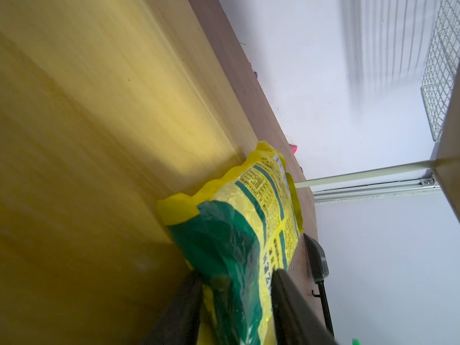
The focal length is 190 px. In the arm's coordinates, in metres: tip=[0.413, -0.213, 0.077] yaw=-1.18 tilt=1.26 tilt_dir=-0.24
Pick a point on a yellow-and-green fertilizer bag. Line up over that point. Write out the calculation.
Yellow-and-green fertilizer bag: pixel (236, 226)
Spot straight below the gripper: (234, 279)
Error right in the image ~ -0.013 m
Error up in the image ~ 0.021 m
Image right, in the arm's axes = (cos(yaw), sin(yaw)) = (cos(-1.18), sin(-1.18)) = (0.381, -0.925)
Image up, in the arm's axes = (-sin(yaw), cos(yaw)) = (0.925, 0.381)
Move = error right * image right + error up * image up = -0.013 * (0.381, -0.925) + 0.021 * (0.925, 0.381) = (0.014, 0.020) m
Goal = tip + move = (0.413, -0.213) + (0.014, 0.020) = (0.427, -0.193) m
Distance to move = sqrt(0.014**2 + 0.020**2) = 0.024 m
Lined up before moving (within 0.02 m)? 0.024 >= 0.02, so no
